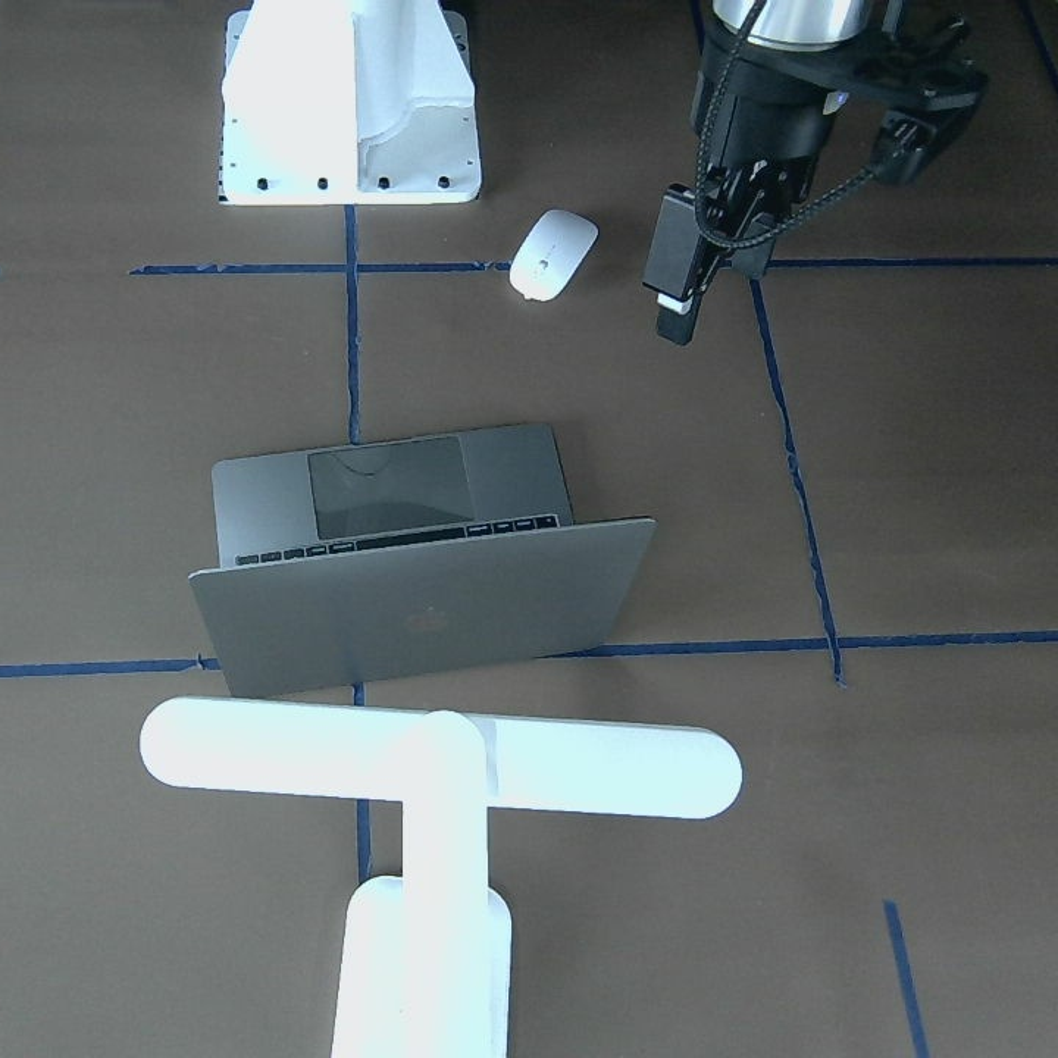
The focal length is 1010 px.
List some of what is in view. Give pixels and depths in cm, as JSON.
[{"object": "grey laptop", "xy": [359, 565], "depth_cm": 65.2}, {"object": "white computer mouse", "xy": [553, 250], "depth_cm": 98.6}, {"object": "white desk lamp", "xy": [425, 963], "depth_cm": 42.2}]
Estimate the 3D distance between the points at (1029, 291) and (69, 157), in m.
0.983
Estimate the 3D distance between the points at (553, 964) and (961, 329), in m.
0.725
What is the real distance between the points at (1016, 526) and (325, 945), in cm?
70.3
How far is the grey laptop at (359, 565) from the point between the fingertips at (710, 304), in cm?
27.4
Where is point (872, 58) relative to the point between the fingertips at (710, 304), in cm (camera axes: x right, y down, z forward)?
3.7, -8.5, -14.5
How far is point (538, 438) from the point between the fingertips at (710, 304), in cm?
30.3
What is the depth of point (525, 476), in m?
0.899
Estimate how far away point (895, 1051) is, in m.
0.727
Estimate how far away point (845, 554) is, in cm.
89.3
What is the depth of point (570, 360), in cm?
96.8
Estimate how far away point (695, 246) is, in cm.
53.0
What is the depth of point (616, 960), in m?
0.750
